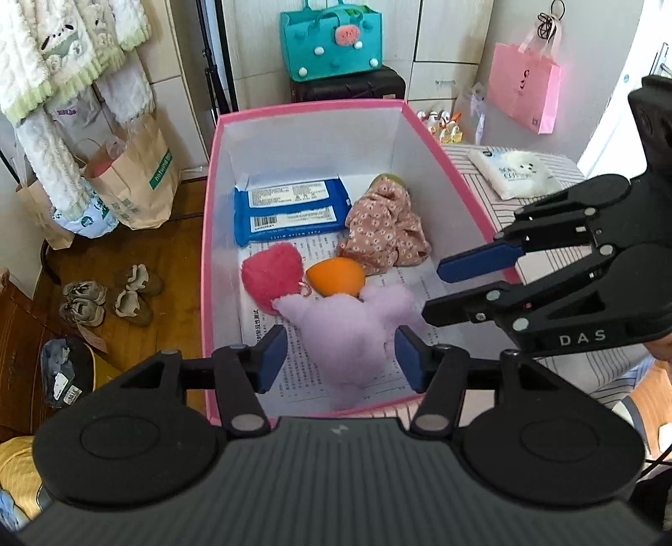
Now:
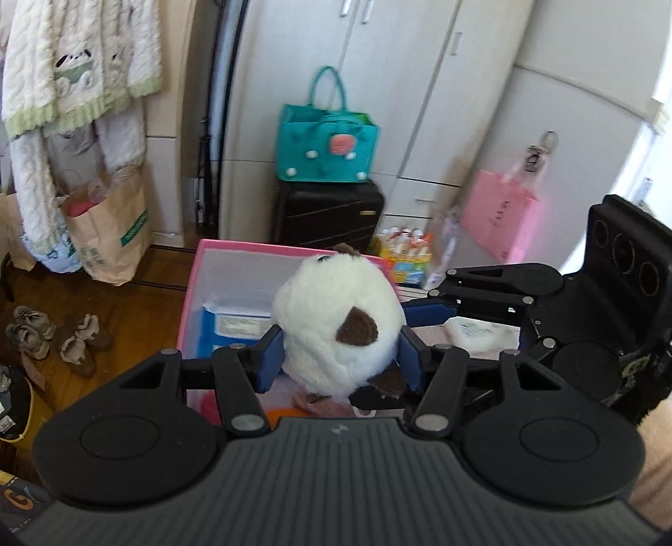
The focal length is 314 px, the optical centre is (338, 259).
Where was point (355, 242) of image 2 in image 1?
hidden
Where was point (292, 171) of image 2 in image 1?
[304, 71]
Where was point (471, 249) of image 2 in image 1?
[502, 122]
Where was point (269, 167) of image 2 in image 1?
[280, 75]
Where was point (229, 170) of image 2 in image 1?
[242, 88]
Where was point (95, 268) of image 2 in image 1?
[131, 218]
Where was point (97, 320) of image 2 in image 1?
[145, 268]
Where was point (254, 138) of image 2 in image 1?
[259, 52]
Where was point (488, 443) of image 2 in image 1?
on the gripper
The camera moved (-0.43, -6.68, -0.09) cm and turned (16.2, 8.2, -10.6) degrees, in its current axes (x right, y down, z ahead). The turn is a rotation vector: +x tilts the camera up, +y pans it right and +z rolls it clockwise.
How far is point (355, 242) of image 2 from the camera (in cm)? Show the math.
In image 1: hidden, so can't triangulate
Depth by eye: about 108.9 cm
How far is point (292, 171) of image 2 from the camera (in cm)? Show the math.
In image 1: (304, 71)
Lens distortion: too large to triangulate
Depth by eye: about 89.4 cm
